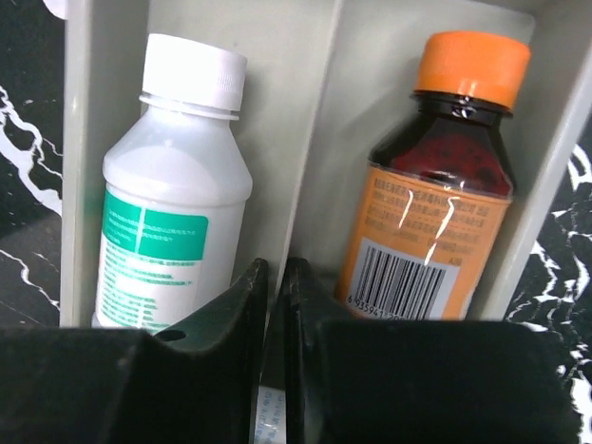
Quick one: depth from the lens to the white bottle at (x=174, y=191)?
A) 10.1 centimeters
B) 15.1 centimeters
A
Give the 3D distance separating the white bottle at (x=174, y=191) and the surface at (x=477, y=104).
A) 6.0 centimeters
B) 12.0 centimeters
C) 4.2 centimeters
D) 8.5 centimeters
D
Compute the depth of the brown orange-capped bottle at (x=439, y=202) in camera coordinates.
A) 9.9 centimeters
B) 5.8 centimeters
A
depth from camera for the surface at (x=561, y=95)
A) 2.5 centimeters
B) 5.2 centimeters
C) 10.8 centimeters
C
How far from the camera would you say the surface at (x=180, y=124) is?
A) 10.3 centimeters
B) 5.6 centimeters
A
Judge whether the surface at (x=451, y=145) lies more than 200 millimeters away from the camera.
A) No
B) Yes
A
